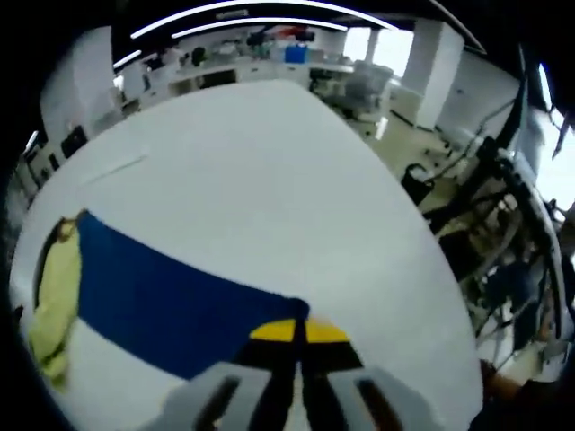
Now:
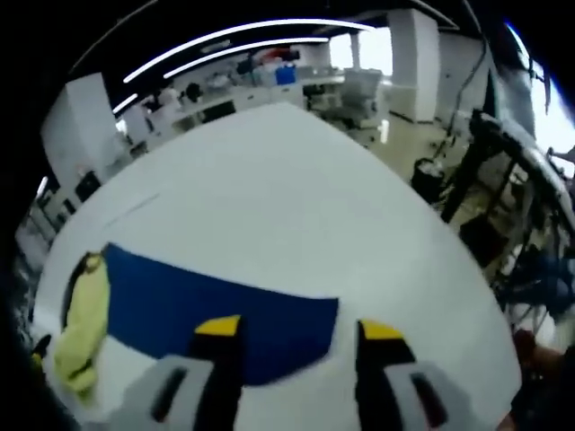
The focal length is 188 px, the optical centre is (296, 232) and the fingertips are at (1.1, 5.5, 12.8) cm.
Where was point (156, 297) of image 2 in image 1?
[125, 280]
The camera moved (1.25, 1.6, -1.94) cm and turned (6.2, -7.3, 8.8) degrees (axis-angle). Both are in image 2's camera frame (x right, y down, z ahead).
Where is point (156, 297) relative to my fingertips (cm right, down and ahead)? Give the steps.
Match in image 1: (125, 280)
Lens distortion: too large to triangulate
Depth: about 17.7 cm
Right of the camera: about -17.4 cm
Down from the camera: about 8.1 cm
From the fingertips = (right, down, depth) - fingertips = (-17.4, 8.1, 17.7) - (1.1, 5.5, 12.8) = (-18.5, 2.6, 4.9) cm
Would closing now pinch that exact spot? no
